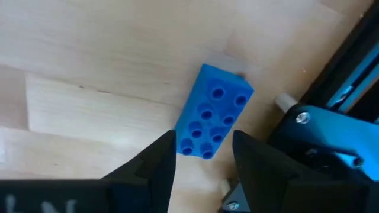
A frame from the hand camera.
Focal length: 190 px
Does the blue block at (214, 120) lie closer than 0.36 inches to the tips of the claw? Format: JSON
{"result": false}
